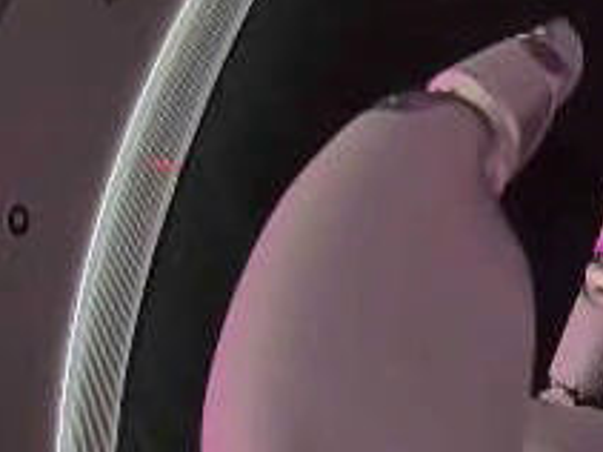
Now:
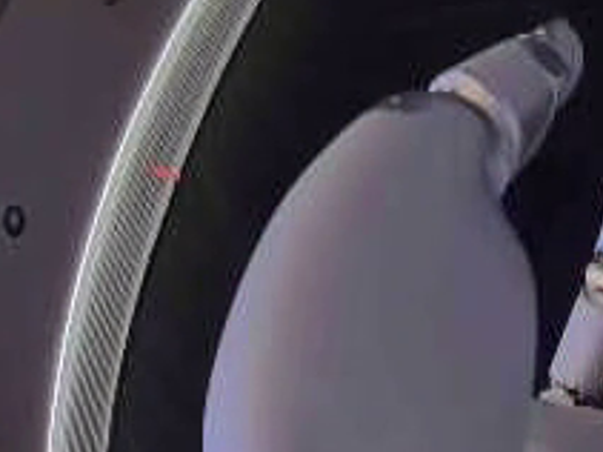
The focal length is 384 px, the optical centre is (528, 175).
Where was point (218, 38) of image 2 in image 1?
[218, 32]
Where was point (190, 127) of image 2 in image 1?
[191, 121]
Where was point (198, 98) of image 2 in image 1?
[199, 92]
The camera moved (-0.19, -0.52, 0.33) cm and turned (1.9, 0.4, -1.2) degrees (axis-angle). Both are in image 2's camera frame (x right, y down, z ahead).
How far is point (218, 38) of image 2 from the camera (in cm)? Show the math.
Same point in image 1: (218, 32)
Lens distortion: too large to triangulate
Estimated depth ~ 108.9 cm
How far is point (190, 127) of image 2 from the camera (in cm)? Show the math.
Same point in image 1: (191, 121)
Lens distortion: too large to triangulate
Estimated depth ~ 98.6 cm
